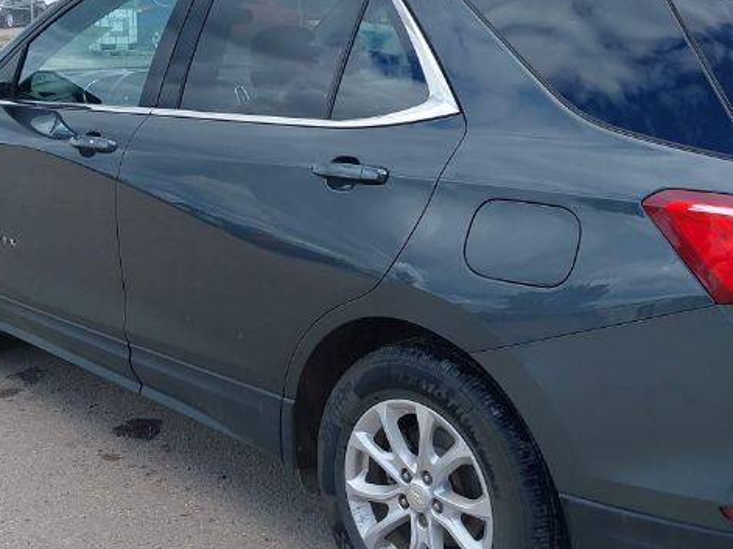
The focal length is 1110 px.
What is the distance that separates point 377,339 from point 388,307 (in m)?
0.27

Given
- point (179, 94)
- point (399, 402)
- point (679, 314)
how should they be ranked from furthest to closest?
point (179, 94), point (399, 402), point (679, 314)

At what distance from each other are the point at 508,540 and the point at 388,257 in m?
0.76

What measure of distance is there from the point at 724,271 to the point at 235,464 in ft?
7.58

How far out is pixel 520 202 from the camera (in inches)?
102

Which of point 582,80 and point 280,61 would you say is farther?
point 280,61

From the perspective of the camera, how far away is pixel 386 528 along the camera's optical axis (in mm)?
3040

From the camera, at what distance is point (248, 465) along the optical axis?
4092 mm

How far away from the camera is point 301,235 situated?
307 centimetres

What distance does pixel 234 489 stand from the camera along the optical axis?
390 centimetres

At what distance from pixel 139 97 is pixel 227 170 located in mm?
622

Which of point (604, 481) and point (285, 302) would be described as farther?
point (285, 302)

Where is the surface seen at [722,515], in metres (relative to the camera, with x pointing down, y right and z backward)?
(0.52, 0.77, -2.35)

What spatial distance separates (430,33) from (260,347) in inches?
41.2

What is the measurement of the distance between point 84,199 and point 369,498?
5.01 ft

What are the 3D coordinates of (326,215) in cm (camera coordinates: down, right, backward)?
(-16, -11, -301)

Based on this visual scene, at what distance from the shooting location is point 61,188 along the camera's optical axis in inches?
156

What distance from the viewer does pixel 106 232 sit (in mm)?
3778

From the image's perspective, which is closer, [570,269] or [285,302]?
[570,269]

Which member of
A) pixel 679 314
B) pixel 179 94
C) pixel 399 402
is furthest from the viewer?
pixel 179 94

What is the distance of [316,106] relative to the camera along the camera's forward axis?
10.4 ft

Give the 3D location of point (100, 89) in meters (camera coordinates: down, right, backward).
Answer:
(-0.66, -0.94, -3.98)

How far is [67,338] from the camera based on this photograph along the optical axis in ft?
13.6
